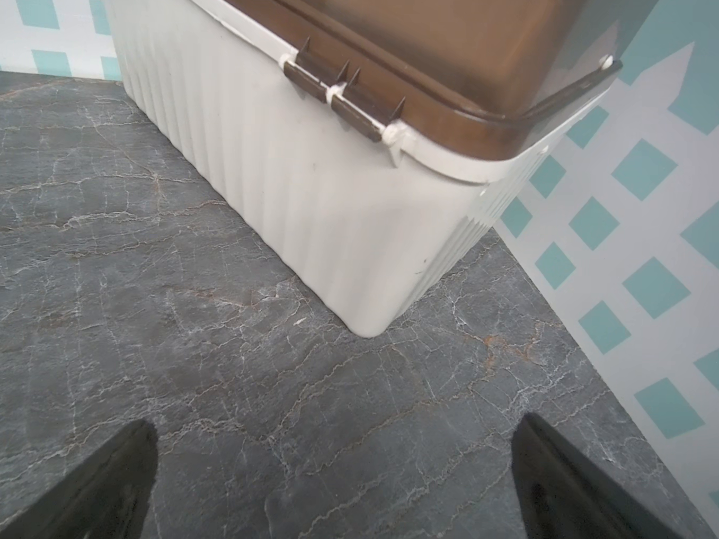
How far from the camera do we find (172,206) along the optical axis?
0.817 ft

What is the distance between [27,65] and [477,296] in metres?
0.484

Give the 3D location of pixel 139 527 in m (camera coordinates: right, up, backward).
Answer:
(-0.056, -0.061, -0.089)

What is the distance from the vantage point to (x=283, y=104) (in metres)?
0.156

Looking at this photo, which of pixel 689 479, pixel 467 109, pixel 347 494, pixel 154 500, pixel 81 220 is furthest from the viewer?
pixel 689 479

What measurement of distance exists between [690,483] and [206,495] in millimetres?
296

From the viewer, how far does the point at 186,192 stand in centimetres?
26.0

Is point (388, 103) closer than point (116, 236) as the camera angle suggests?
Yes

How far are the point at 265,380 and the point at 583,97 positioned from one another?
202 mm

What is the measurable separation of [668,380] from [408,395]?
18.5 centimetres

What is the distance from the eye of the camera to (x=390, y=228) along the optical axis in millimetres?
154

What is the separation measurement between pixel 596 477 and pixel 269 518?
5.24 inches

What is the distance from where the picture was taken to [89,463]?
7.4 cm

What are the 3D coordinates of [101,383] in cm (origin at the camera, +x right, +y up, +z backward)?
(-12.7, -5.2, -16.8)

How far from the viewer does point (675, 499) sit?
0.739 feet

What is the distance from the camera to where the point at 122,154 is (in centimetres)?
26.8

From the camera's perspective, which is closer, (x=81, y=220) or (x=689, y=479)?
(x=81, y=220)

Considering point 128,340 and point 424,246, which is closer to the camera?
point 424,246

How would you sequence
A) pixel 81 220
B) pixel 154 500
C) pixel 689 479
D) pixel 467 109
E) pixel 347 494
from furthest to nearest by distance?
1. pixel 689 479
2. pixel 81 220
3. pixel 347 494
4. pixel 154 500
5. pixel 467 109

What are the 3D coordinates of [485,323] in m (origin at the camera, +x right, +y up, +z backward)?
(0.088, -0.035, -0.266)

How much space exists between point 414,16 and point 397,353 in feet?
0.555

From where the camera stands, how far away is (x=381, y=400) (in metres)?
0.206

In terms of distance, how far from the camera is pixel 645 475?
0.750ft
